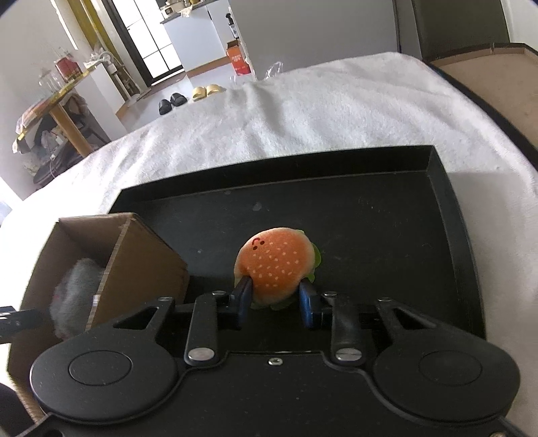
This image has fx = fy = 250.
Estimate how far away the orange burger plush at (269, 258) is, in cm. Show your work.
Real size ≈ 3.7 cm
Endpoints: (251, 237), (296, 291)
Size in pixels = sqrt((296 - 251)^2 + (291 - 237)^2) = 70 px
Distance from the camera = focal length * real size / size in pixels = 250 * 3.7 / 70 = 13.2 cm
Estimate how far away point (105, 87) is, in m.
1.92
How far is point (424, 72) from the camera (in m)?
0.32
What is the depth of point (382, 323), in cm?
7.2
